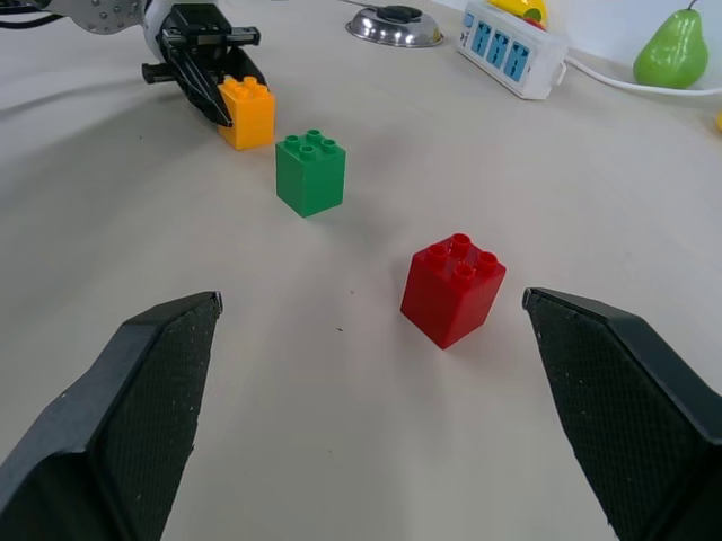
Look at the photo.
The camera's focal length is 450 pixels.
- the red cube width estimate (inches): 1.9
